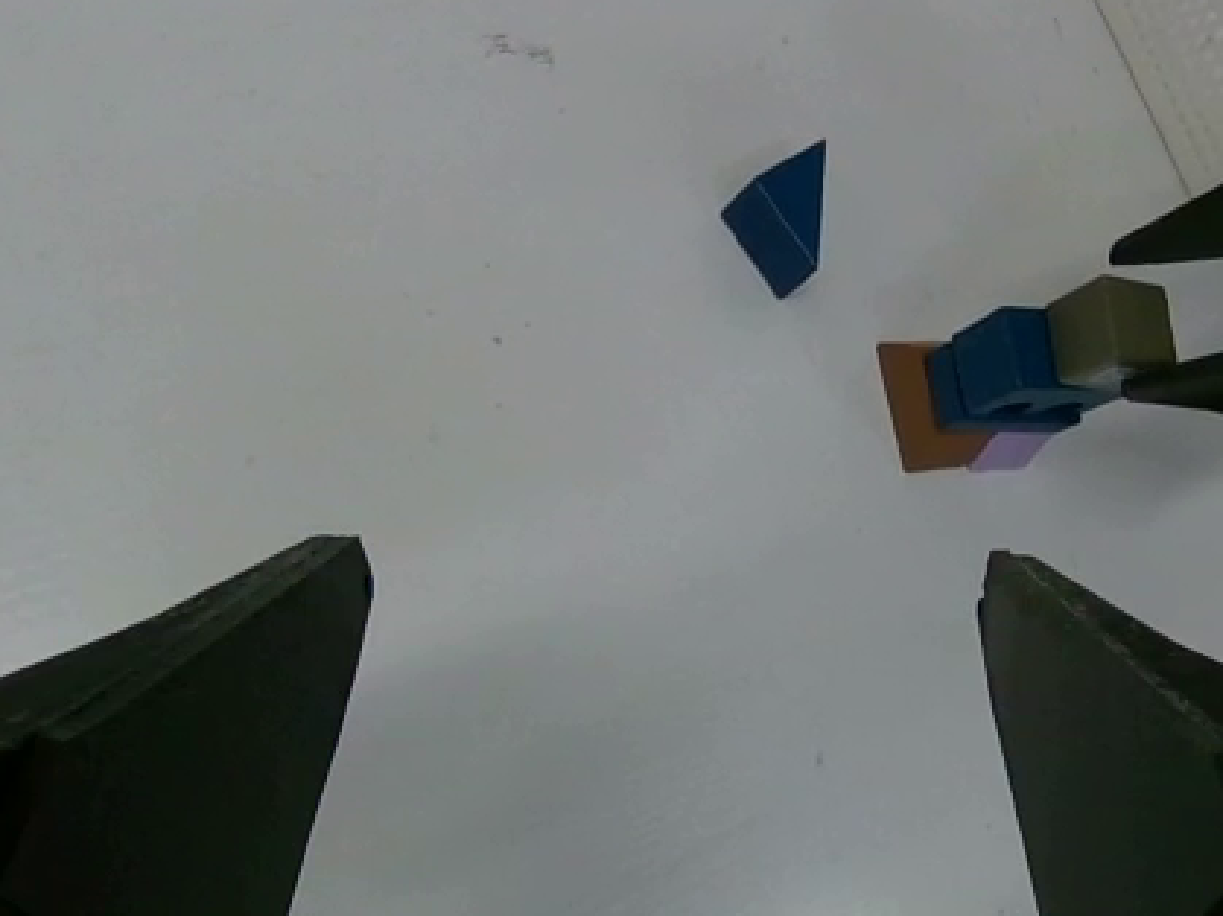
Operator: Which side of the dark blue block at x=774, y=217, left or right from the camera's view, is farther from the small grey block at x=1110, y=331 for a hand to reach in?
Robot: left
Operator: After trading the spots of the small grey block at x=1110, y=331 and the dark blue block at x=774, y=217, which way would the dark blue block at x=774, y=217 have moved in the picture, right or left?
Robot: right
